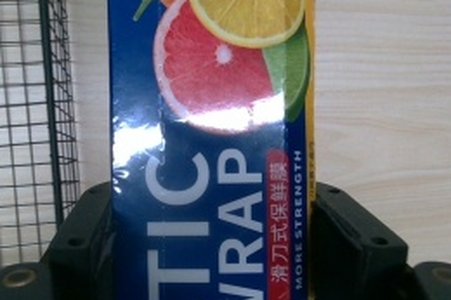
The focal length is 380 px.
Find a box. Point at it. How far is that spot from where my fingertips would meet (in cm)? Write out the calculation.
Where the fingertips would meet: pixel (207, 210), depth ≈ 11.4 cm
Box: pixel (212, 33), depth ≈ 7.3 cm
Forward = object depth − fingertip depth = 7.3 − 11.4 = -4.1 cm
Right of the fingertips ≈ -0.2 cm
Down from the fingertips ≈ -3.7 cm
Distance = √(forward² + right² + down²) = √((-4.1)² + (-0.2)² + (-3.7)²) = 5.5 cm
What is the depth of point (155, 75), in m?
0.072
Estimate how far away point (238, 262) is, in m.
0.071
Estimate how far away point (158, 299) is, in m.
0.071
